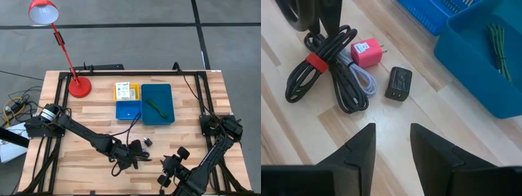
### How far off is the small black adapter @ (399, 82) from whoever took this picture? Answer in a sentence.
In camera coordinates, the small black adapter @ (399, 82) has a depth of 25.0 cm.

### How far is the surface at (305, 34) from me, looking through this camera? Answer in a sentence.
The surface at (305, 34) appears at a camera distance of 28.4 cm.

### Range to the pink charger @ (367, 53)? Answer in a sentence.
Along the camera's viewing axis, the pink charger @ (367, 53) is 25.9 cm out.

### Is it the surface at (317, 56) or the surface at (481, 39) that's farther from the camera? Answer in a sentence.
Looking at the surface at (317, 56) and the surface at (481, 39), the one further back is the surface at (481, 39).

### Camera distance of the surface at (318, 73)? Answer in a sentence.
Seen from the camera, the surface at (318, 73) lies at a depth of 23.2 cm.

